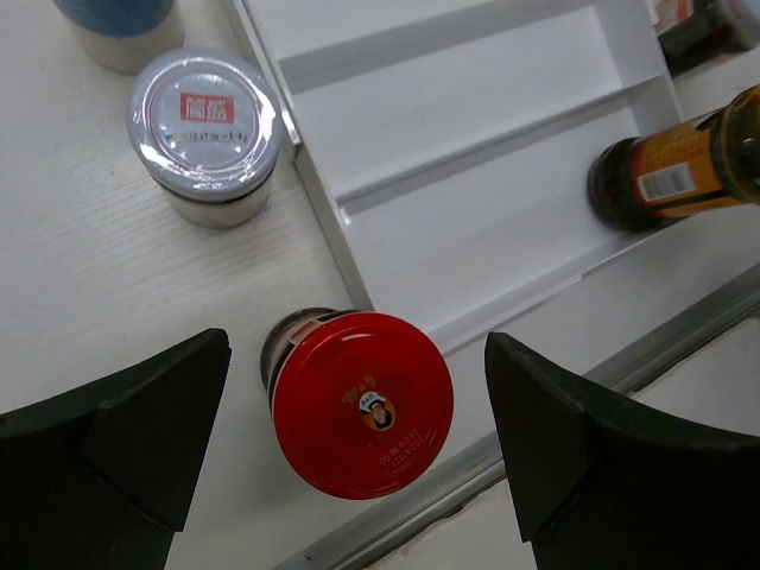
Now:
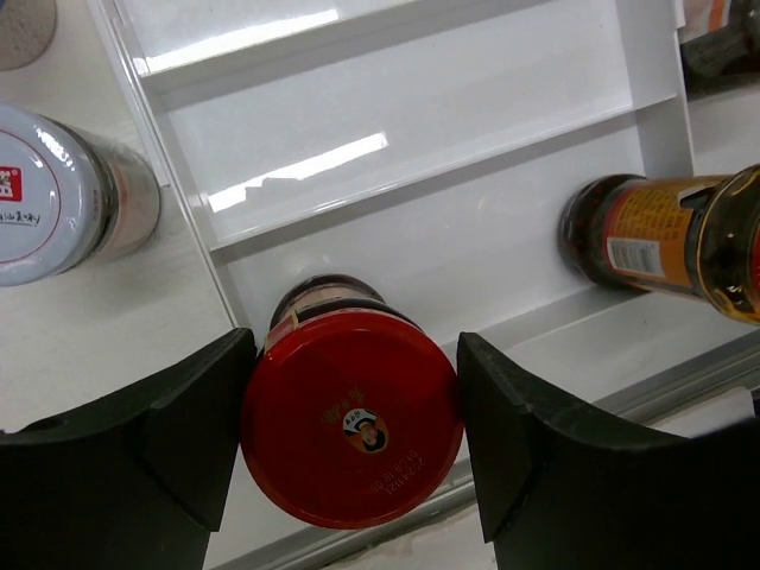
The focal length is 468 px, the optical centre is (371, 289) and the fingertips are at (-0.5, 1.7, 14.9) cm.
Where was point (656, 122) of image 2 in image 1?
[644, 102]
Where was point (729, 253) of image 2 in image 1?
[744, 158]
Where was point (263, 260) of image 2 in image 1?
[363, 219]
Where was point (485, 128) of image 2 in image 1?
[519, 109]
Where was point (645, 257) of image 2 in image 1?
[676, 178]
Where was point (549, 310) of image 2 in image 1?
[591, 255]
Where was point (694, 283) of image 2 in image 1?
[724, 183]
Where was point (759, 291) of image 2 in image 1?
out of view
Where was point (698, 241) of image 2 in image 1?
[722, 148]
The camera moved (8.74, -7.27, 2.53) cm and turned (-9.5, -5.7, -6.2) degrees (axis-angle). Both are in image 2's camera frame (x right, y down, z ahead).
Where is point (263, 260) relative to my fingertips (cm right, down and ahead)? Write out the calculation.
In image 1: (363, 219)
Lens distortion: small
Without the rotation = (363, 219) rotated by (9.5, 5.7, 6.2) degrees = (423, 139)
Shift in x = 423 - 263 = 160 px
Pixels from centre = 423 - 371 = 52 px
Depth = (focal length * move right - pixels from centre * move ahead) / shift = (468 * 8.74 - 52 * 2.53) / 160 = (4090.32 - 131.56) / 160 = 3958.76 / 160 = 24.7 cm
Right of the camera = (x - centre x) * depth / focal length = (263 - 371) * 24.7 / 468 = -5.7 cm
Down from the camera = (y - centre y) * depth / focal length = (260 - 289) * 24.7 / 468 = -1.5 cm
From the fingertips = (right, down, depth) - fingertips = (-5.7, -1.5, 24.7) - (-0.5, 1.7, 14.9) = (-5.2, -3.2, 9.8) cm
Between the fingers? no
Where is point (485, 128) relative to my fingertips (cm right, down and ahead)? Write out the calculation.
In image 1: (519, 109)
Lens distortion: small
Without the rotation = (519, 109) rotated by (9.5, 5.7, 6.2) degrees = (613, 26)
Shift in x = 613 - 485 = 128 px
Pixels from centre = 613 - 371 = 242 px
Depth = (focal length * move right - pixels from centre * move ahead) / shift = (468 * 8.74 - 242 * 2.53) / 128 = (4090.32 - 612.26) / 128 = 3478.06 / 128 = 27.2 cm
Right of the camera = (x - centre x) * depth / focal length = (485 - 371) * 27.2 / 468 = 6.6 cm
Down from the camera = (y - centre y) * depth / focal length = (128 - 289) * 27.2 / 468 = -9.4 cm
From the fingertips = (right, down, depth) - fingertips = (6.6, -9.4, 27.2) - (-0.5, 1.7, 14.9) = (7.1, -11.1, 12.3) cm
Between the fingers? no
